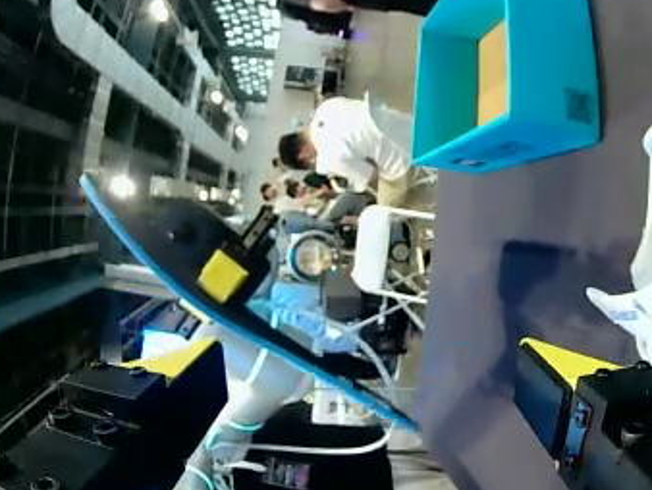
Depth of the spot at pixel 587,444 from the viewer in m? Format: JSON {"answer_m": 0.07}
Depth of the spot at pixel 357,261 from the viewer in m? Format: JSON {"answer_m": 2.04}
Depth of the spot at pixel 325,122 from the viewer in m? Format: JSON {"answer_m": 2.28}
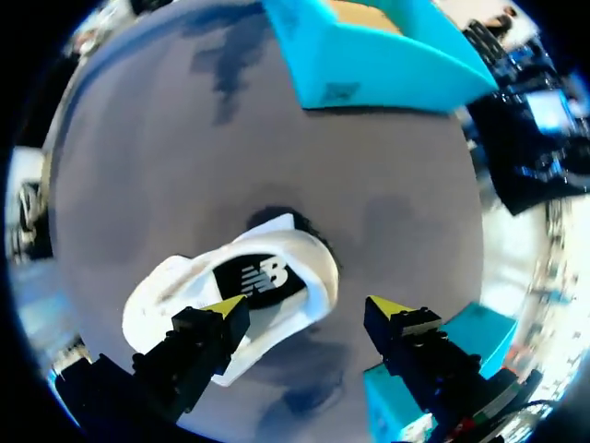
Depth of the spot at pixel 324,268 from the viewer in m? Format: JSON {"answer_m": 0.12}
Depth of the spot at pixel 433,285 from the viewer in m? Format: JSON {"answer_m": 0.27}
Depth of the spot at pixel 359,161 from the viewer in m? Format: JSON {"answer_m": 0.23}
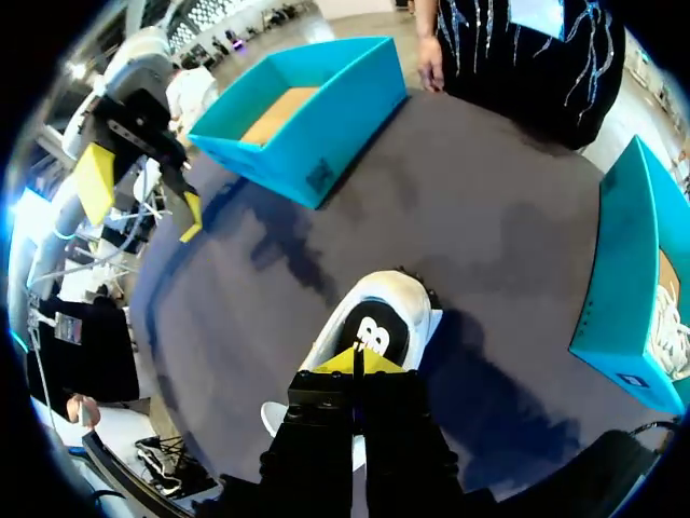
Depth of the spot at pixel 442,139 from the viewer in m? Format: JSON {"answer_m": 0.30}
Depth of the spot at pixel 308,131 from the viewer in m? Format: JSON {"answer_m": 0.23}
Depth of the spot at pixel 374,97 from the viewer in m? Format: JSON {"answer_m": 0.28}
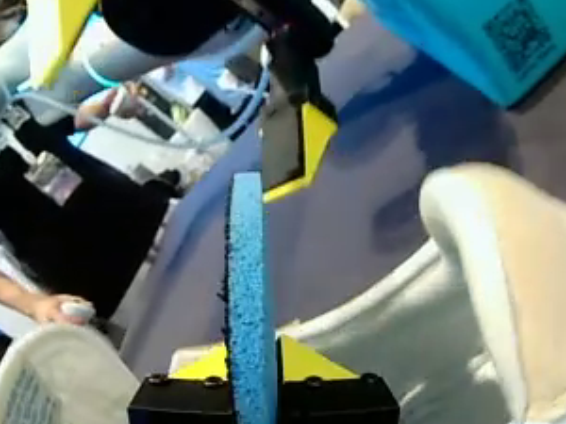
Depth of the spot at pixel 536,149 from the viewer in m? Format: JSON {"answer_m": 0.20}
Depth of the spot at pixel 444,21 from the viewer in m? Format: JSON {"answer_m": 0.21}
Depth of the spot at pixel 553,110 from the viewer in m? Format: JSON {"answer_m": 0.20}
